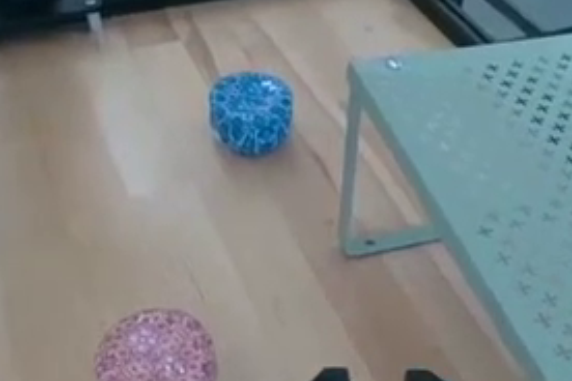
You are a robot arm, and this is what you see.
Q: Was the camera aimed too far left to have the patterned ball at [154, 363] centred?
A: no
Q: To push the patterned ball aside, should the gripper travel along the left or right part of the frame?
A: left
